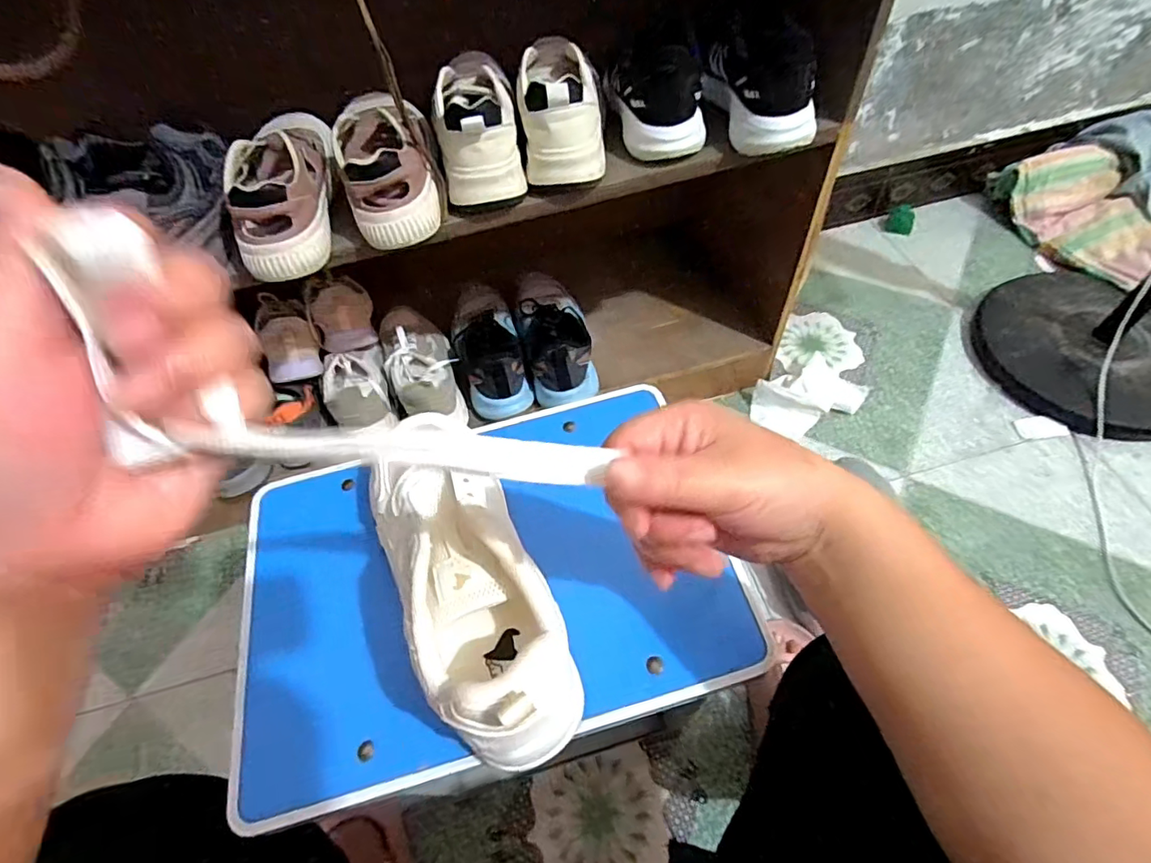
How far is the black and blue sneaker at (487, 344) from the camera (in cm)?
88.4
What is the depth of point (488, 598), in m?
0.292
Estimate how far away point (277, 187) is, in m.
0.530
